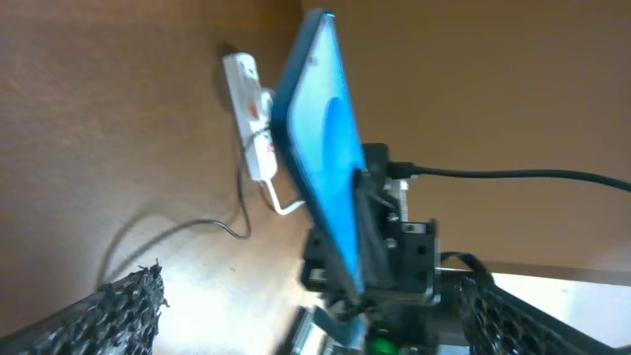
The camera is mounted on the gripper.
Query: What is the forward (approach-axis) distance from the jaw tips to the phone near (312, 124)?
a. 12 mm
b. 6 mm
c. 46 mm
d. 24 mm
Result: c.
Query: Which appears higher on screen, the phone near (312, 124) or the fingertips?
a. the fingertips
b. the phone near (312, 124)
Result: b.
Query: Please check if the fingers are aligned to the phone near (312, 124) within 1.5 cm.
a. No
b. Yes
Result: a.
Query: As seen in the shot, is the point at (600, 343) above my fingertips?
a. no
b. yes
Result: a.
